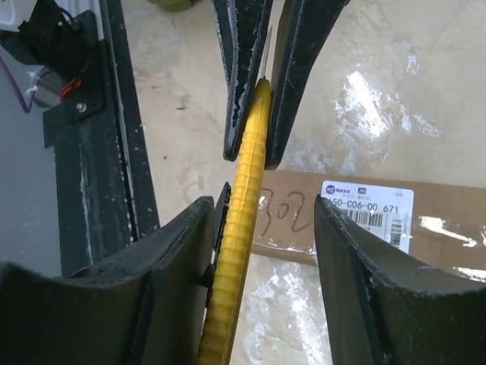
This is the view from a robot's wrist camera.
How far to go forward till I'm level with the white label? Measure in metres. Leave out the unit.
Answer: 0.080
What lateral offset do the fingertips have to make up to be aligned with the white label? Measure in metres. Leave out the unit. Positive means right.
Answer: 0.092
